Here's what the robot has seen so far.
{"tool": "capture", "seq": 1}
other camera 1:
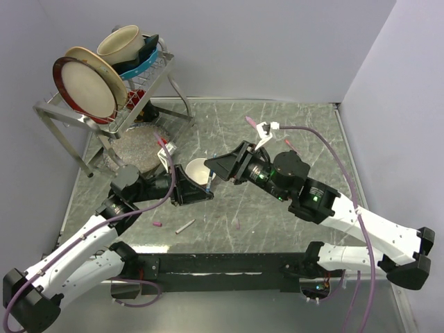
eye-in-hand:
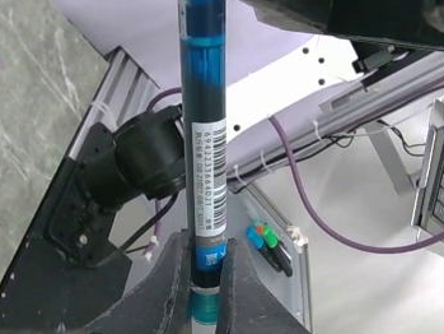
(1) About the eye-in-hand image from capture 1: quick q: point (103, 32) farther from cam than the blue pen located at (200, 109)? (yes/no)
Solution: Yes.
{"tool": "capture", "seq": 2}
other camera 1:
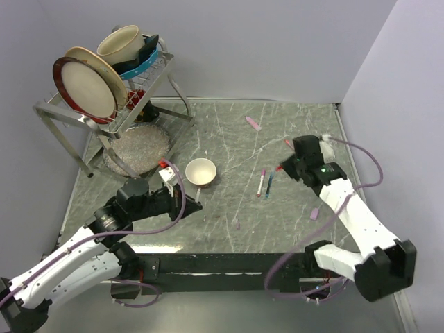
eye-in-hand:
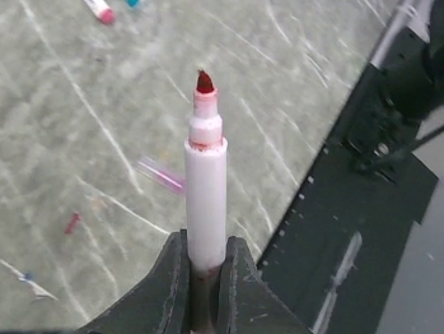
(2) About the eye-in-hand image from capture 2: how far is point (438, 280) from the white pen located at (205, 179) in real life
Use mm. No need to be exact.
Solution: About 425mm, straight-line.
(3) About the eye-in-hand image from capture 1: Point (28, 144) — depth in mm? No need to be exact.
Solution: About 536mm from the camera.
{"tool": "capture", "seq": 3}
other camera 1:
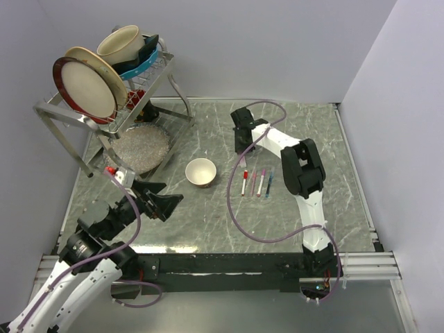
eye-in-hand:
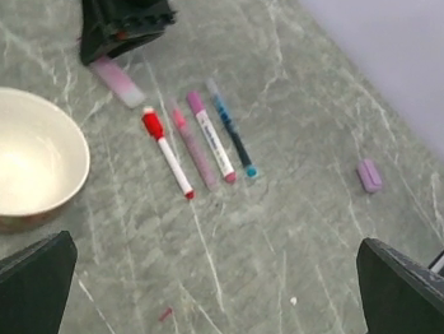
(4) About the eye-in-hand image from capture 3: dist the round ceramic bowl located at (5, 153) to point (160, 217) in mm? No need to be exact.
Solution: Looks like 146mm.
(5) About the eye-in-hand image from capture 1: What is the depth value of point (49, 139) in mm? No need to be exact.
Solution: Roughly 565mm.
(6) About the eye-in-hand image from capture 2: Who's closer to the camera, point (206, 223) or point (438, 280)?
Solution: That would be point (206, 223).
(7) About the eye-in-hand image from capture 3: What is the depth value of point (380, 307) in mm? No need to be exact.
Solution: 122mm or so.
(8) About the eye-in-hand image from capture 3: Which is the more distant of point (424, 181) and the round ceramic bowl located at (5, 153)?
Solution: Point (424, 181), I'd say.
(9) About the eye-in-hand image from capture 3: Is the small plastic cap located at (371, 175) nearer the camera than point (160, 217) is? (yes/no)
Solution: No.
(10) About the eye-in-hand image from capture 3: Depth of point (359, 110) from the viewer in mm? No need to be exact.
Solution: It's 756mm away.
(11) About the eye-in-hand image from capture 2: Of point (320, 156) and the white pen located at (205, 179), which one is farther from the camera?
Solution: Point (320, 156) is further.
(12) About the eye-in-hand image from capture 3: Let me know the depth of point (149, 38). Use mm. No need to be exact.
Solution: Depth: 517mm.
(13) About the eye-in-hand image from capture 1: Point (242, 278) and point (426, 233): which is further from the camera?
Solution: Point (426, 233) is further away.
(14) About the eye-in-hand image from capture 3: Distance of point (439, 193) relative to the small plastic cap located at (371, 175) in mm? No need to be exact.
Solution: I get 154mm.
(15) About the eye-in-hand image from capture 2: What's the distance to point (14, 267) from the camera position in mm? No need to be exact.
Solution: Close to 319mm.
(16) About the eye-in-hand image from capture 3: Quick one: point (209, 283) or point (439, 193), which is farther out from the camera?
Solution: The more distant is point (439, 193).
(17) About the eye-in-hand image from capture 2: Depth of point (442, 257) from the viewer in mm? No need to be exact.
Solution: Estimated at 473mm.
